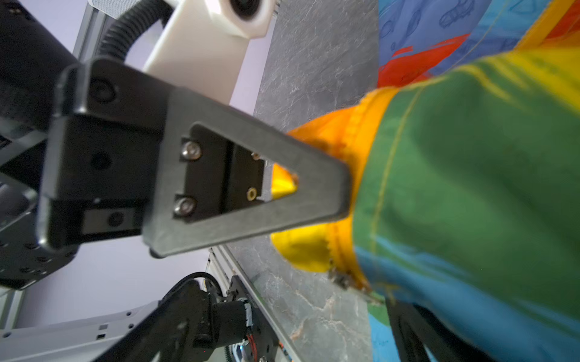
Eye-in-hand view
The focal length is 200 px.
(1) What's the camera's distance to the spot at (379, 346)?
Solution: It's roughly 17.0 centimetres from the lens.
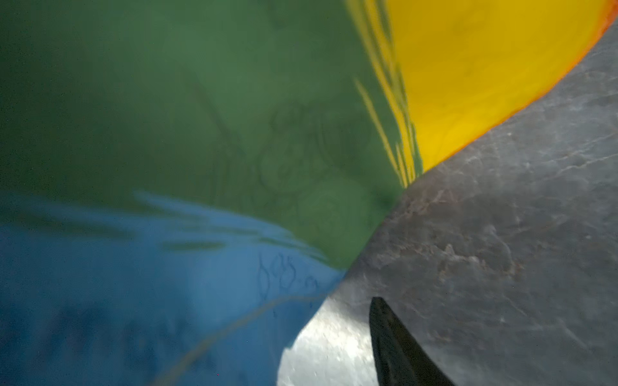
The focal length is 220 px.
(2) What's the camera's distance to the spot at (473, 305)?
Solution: It's roughly 12.6 centimetres from the lens.
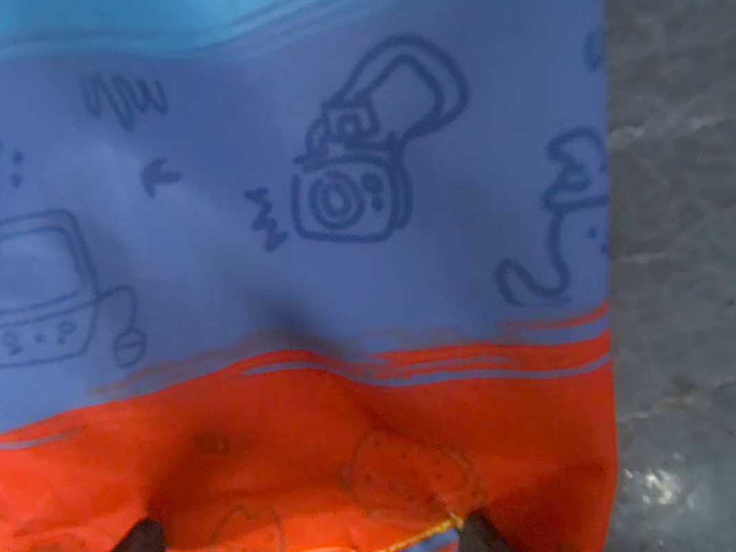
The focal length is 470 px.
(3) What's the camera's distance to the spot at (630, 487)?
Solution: It's roughly 9.1 centimetres from the lens.
